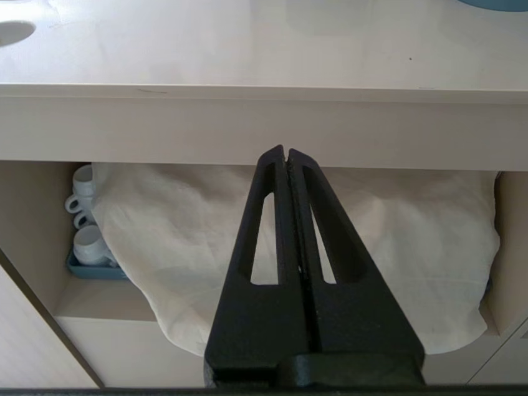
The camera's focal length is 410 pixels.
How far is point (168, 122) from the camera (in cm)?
41.3
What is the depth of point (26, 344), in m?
0.79
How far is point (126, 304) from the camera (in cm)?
75.6
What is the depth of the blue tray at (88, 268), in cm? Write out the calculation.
True size ≈ 11.0 cm
Edges: (66, 261), (120, 279)
Apparent size = √((120 - 66)² + (279 - 261)²) = 57 px
Distance from the camera = focal length × true size / apparent size = 410 × 11.0 / 57 = 79.1 cm
